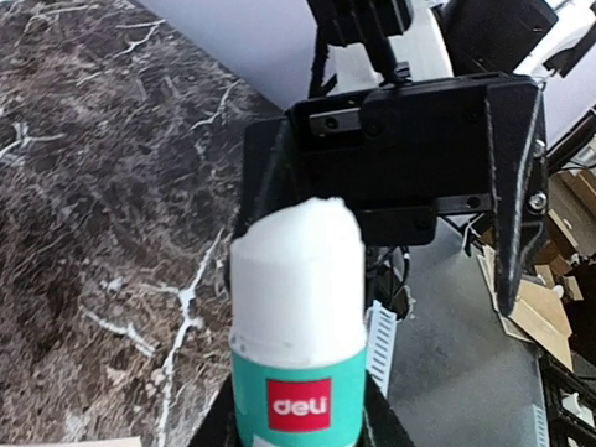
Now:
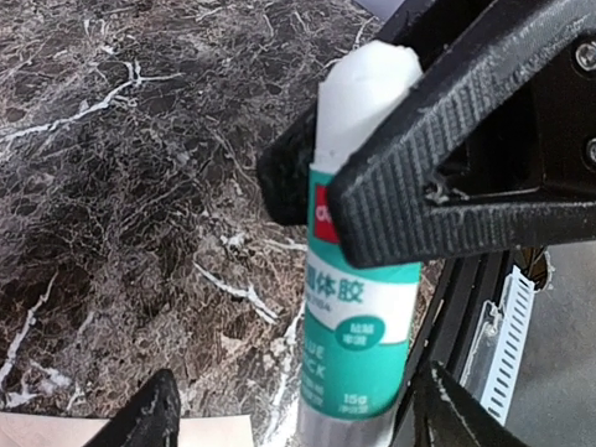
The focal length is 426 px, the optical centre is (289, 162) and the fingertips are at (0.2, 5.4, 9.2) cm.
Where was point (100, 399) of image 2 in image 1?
[7, 427]
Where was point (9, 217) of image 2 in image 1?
out of view
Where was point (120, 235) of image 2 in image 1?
[14, 281]
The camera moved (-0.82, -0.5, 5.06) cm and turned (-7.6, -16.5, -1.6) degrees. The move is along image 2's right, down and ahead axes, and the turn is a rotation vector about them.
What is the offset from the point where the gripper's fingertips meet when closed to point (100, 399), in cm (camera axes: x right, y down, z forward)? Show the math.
Match in image 1: (7, 427)
Lens distortion: too large to triangulate
Depth by eye ~ 21.2 cm
Right of the camera ~ -11.4 cm
Down from the camera ~ 14.3 cm
Offset = (right, down, depth) - fingertips = (-11.4, 14.3, 21.2) - (0.2, 5.4, 9.2) = (-11.6, 8.9, 12.0) cm
Between the fingers? no
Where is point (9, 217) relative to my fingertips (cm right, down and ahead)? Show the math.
Match in image 1: out of view, so can't triangulate
Depth by eye ~ 24.8 cm
Right of the camera ~ -19.3 cm
Down from the camera ~ 3.8 cm
Offset = (right, down, depth) - fingertips = (-19.3, 3.8, 24.8) - (0.2, 5.4, 9.2) = (-19.5, -1.6, 15.6) cm
Between the fingers? no
